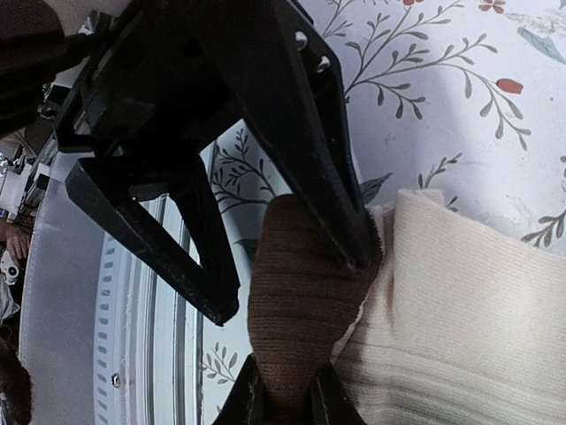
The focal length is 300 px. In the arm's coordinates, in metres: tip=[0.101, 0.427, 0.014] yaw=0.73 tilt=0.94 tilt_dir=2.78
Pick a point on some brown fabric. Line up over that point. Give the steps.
Brown fabric: at (305, 300)
Going straight down, the gripper lands at: (288, 364)
Error right in the image ≈ 0.016 m
Error up in the image ≈ 0.021 m
Image right, in the arm's axes = (cos(yaw), sin(yaw)) = (cos(0.73), sin(0.73)) = (0.745, 0.667)
Image up, in the arm's axes = (-sin(yaw), cos(yaw)) = (-0.667, 0.745)
Move = error right × image right + error up × image up = 0.016 × (0.745, 0.667) + 0.021 × (-0.667, 0.745) = (-0.002, 0.026) m
Target = tip + move = (0.101, 0.427) + (-0.002, 0.026) = (0.099, 0.453) m
Distance to move = √((-0.002)² + 0.026²) = 0.026 m
Lined up before the move (within 0.02 m)? 0.026 ≥ 0.02, so no
